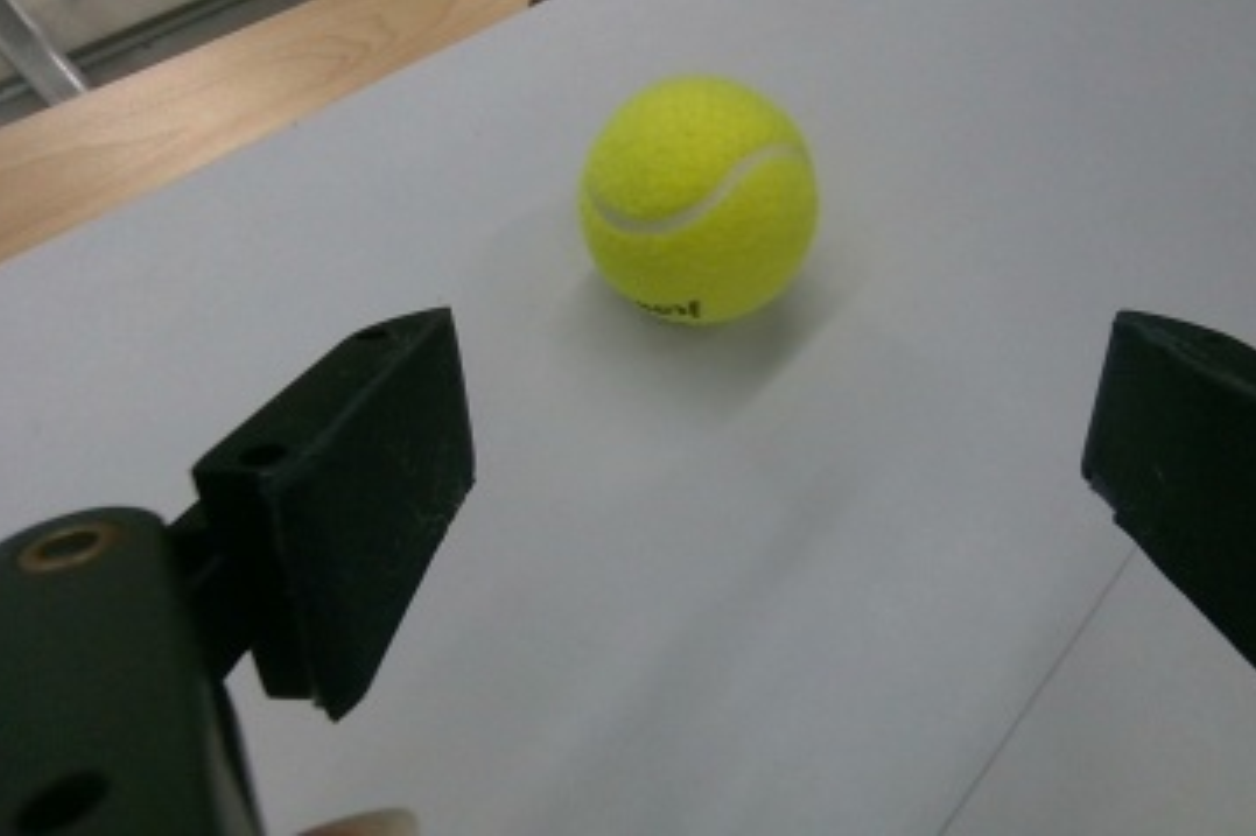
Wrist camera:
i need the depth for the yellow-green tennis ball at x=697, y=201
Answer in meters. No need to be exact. Roughly 0.18m.
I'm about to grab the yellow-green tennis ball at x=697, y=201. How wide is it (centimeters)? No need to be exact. About 6cm, judging by the image.
